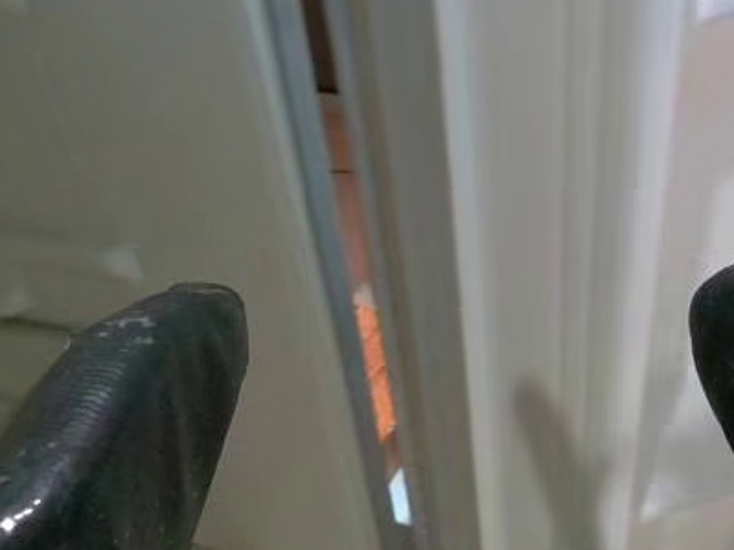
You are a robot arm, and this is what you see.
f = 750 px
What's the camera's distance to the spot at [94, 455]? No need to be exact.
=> 6 centimeters.
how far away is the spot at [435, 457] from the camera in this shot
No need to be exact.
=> 34 centimeters.
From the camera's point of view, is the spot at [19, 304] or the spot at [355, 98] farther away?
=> The spot at [19, 304].
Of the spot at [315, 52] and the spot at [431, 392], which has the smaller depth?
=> The spot at [315, 52].
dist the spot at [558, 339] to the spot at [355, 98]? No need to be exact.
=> 10 centimeters.
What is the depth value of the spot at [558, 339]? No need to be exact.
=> 23 centimeters.
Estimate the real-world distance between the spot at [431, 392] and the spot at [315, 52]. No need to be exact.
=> 15 centimeters.
